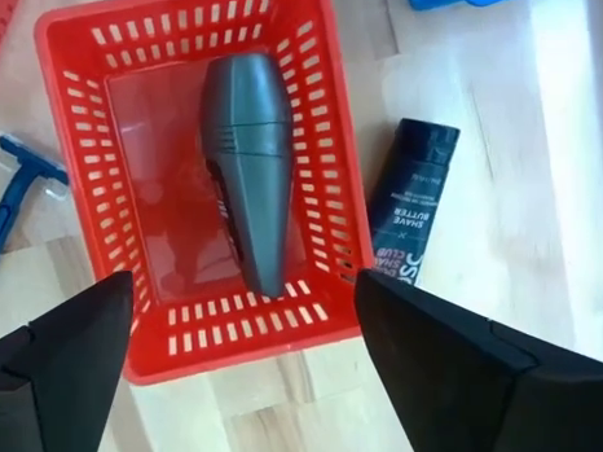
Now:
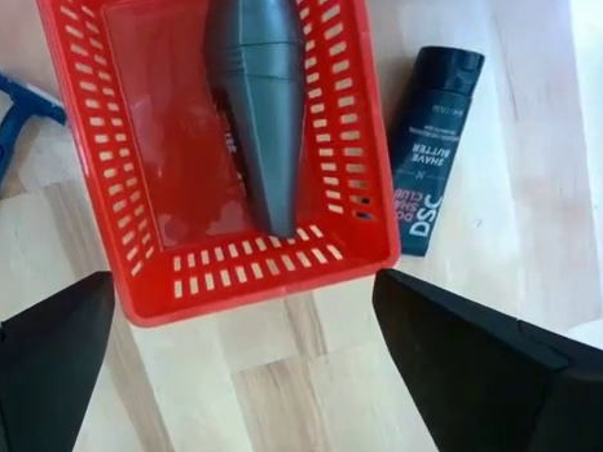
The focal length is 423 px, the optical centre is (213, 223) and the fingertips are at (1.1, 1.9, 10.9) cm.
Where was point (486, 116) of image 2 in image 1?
[464, 182]
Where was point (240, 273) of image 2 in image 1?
[231, 331]
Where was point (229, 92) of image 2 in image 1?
[222, 167]
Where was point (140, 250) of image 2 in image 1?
[137, 306]
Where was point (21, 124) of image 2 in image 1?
[27, 186]
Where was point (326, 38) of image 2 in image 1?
[313, 114]
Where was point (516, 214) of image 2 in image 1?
[494, 270]
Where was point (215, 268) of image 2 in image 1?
[208, 324]
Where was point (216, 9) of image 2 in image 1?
[211, 90]
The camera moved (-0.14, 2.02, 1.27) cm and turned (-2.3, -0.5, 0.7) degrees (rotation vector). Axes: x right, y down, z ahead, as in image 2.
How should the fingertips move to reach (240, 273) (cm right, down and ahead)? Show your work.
Match in image 1: (231, 331)
Lens distortion: small
With the camera's turn undone = (231, 331) rotated by (2.3, 0.5, -0.7) degrees = (236, 313)
Shift in y = 313 - 273 = 40 px
Pixels from centre = 313 - 223 = 90 px
Depth = (focal length * move down - pixels from centre * move ahead) / shift = (423 * 2.02 - 90 * 1.27) / 40 = (854.46 - 114.3) / 40 = 740.16 / 40 = 18.5 cm
Right of the camera = (x - centre x) * depth / focal length = (240 - 213) * 18.5 / 423 = 1.2 cm
Down from the camera = (y - centre y) * depth / focal length = (273 - 223) * 18.5 / 423 = 2.2 cm
Offset = (right, down, depth) - fingertips = (1.2, 2.2, 18.5) - (1.1, 1.9, 10.9) = (0.1, 0.3, 7.6) cm
Between the fingers? no
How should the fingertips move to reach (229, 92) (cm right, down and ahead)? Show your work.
Match in image 1: (222, 167)
Lens distortion: small
With the camera's turn undone = (222, 167) rotated by (2.3, 0.5, -0.7) degrees = (225, 149)
Shift in y = 149 - 92 = 57 px
Pixels from centre = 149 - 223 = -74 px
Depth = (focal length * move down - pixels from centre * move ahead) / shift = (423 * 2.02 - (-74) * 1.27) / 57 = (854.46 - (-93.98)) / 57 = 948.44 / 57 = 16.6 cm
Right of the camera = (x - centre x) * depth / focal length = (229 - 213) * 16.6 / 423 = 0.6 cm
Down from the camera = (y - centre y) * depth / focal length = (92 - 223) * 16.6 / 423 = -5.1 cm
Offset = (right, down, depth) - fingertips = (0.6, -5.1, 16.6) - (1.1, 1.9, 10.9) = (-0.5, -7.0, 5.7) cm
Between the fingers? no
